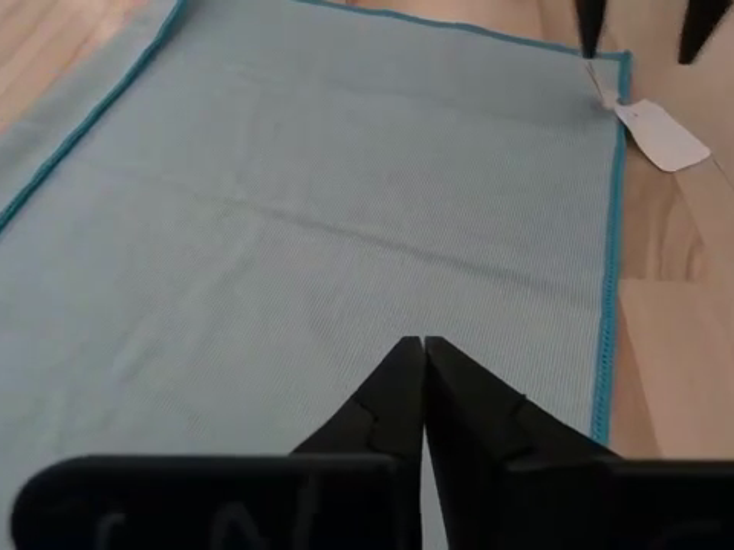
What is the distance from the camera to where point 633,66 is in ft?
1.02

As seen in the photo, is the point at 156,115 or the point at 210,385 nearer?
the point at 210,385

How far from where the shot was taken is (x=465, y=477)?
0.235ft

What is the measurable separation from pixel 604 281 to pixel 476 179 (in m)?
0.08

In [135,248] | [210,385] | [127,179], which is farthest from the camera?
[127,179]

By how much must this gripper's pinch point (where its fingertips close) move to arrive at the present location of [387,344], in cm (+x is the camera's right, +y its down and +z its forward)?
(-0.6, 0.7, 8.3)

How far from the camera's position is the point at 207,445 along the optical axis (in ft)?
0.56

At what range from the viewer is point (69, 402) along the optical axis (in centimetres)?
17.9

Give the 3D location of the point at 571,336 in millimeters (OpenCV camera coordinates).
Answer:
(81, 25, 193)

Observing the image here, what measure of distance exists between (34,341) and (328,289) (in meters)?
0.12

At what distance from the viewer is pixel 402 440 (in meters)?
0.06

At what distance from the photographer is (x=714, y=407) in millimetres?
175

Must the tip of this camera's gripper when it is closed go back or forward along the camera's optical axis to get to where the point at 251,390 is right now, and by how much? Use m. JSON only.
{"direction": "forward", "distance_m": 0.072}

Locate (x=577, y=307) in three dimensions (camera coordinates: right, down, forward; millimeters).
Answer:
(87, 14, 201)

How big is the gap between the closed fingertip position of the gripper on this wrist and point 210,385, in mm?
105

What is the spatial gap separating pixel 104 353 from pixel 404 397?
6.21 inches

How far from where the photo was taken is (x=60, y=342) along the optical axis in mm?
194

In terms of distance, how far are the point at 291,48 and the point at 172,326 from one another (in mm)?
211

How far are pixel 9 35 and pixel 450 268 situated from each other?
1.088ft

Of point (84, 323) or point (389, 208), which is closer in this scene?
point (84, 323)

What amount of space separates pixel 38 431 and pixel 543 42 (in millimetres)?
350

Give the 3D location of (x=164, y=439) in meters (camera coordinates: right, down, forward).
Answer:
(-0.069, 0.056, 0.171)

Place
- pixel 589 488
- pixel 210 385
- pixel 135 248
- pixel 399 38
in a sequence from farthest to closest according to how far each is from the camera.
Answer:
pixel 399 38 > pixel 135 248 > pixel 210 385 > pixel 589 488

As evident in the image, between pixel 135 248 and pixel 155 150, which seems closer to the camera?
pixel 135 248

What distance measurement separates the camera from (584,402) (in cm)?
17.7

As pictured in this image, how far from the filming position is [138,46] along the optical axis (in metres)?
0.32

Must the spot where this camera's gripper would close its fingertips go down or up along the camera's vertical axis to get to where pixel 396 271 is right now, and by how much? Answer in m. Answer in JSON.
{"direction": "up", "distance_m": 0.022}
